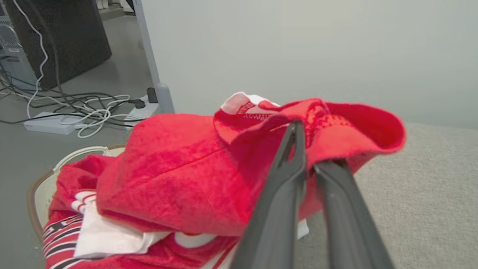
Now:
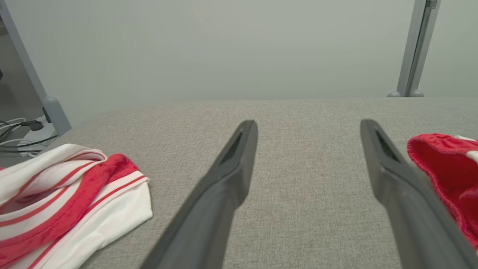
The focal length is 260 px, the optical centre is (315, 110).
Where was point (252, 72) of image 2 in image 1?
[346, 83]
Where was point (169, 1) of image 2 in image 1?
[282, 9]
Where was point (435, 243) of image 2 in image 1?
on the gripper
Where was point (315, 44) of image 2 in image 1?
[416, 63]
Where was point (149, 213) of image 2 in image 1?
[307, 232]
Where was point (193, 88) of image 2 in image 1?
[287, 92]
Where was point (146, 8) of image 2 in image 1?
[260, 14]
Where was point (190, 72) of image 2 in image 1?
[287, 77]
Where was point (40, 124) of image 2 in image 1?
[143, 104]
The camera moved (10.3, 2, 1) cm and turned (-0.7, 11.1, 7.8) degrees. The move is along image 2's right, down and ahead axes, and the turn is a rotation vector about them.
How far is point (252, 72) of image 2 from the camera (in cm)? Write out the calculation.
Same point in image 1: (346, 83)
Lens distortion: small
Corrected for the turn = (346, 83) rotated by (0.7, -11.1, -7.8) degrees = (291, 79)
Parallax in x = 291 - 252 = 39 px
Pixels from centre = 291 - 315 = -24 px
Depth = (focal length * move right - pixels from centre * move ahead) / parallax = (260 * 10.3 - (-24) * 1) / 39 = (2678 - (-24)) / 39 = 2702 / 39 = 69.3 cm
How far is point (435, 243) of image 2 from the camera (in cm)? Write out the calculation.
Same point in image 1: it moves with the camera, so can't triangulate
Depth ~ 5.9 cm
